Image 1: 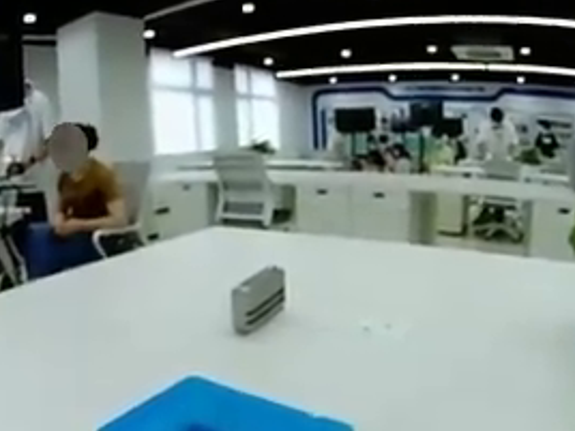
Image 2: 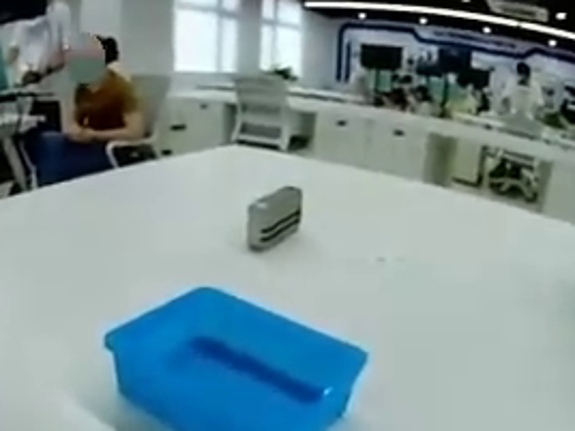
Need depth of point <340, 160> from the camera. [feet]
9.2

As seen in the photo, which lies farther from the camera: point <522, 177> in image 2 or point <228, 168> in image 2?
point <522, 177> in image 2

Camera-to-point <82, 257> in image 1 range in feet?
6.4

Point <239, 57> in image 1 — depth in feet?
18.5

